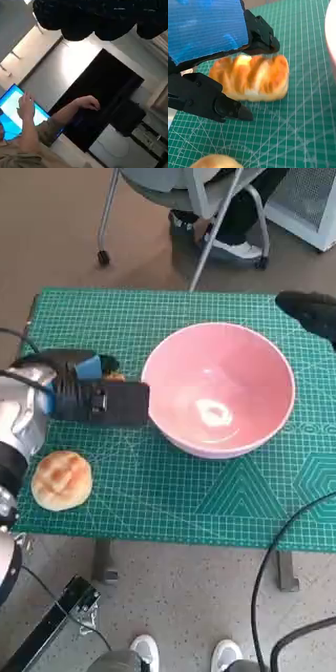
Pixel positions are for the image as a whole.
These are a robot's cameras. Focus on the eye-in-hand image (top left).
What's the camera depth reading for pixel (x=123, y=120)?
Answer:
10.4 feet
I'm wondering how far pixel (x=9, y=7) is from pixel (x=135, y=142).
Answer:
7.7 feet
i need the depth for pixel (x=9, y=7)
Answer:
11.1 feet
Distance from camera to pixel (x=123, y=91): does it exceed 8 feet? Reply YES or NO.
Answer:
YES
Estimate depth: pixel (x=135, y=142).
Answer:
11.6 feet
